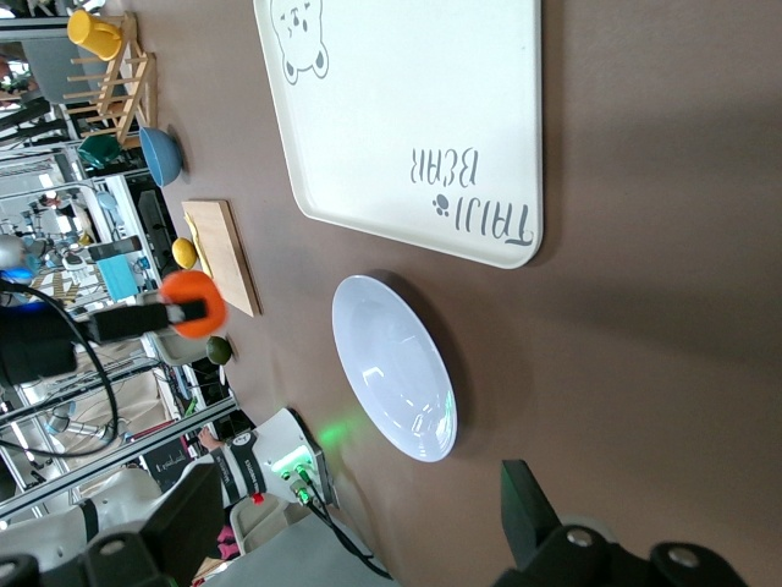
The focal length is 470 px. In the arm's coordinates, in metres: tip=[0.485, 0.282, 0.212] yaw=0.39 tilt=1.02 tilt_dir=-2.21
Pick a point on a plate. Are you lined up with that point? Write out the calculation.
Plate: pixel (392, 361)
Going straight down, the gripper lands at: (672, 281)
Offset right in the picture ≈ -0.256 m
Offset up in the picture ≈ -0.230 m
Picture right, in the arm's axes = (cos(yaw), sin(yaw)) = (cos(0.39), sin(0.39)) = (0.925, 0.380)
Picture up, in the arm's axes = (-sin(yaw), cos(yaw)) = (-0.380, 0.925)
Move = offset right × picture right + offset up × picture up = -0.256 × (0.925, 0.380) + (-0.230) × (-0.380, 0.925) = (-0.149, -0.310) m
Goal = tip + move = (0.485, 0.282) + (-0.149, -0.310) = (0.336, -0.028) m
Length of the move = √((-0.149)² + (-0.310)²) = 0.344 m
Lined up (within 0.02 m)? 0.344 ≥ 0.02, so no
